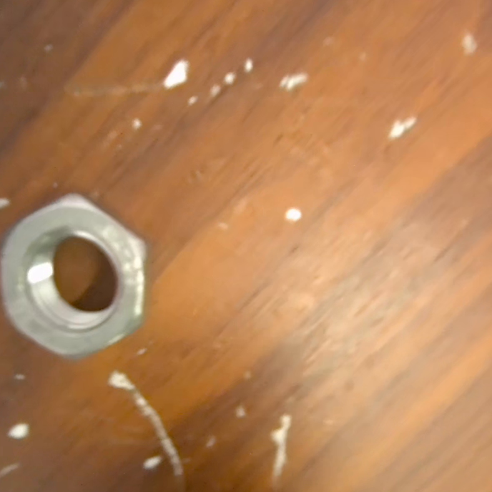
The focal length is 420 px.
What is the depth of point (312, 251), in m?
0.083
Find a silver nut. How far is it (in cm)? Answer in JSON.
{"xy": [73, 332], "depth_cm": 7.2}
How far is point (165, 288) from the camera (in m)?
0.082
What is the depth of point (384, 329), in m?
0.087
